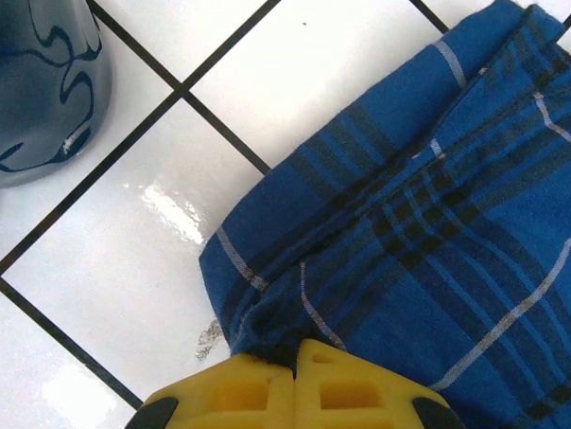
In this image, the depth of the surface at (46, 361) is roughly 5.4 inches.
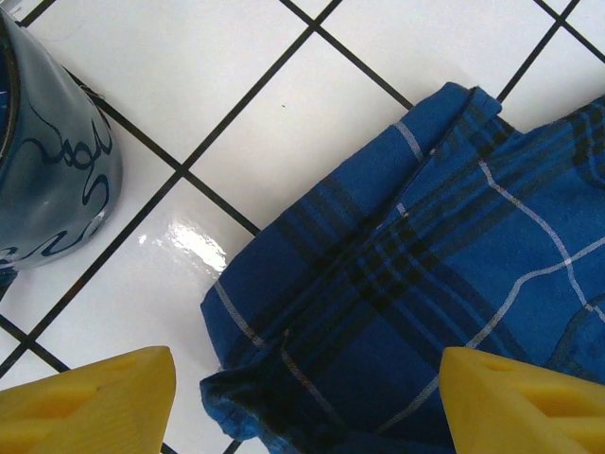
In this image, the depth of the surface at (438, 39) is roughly 7.8 inches.
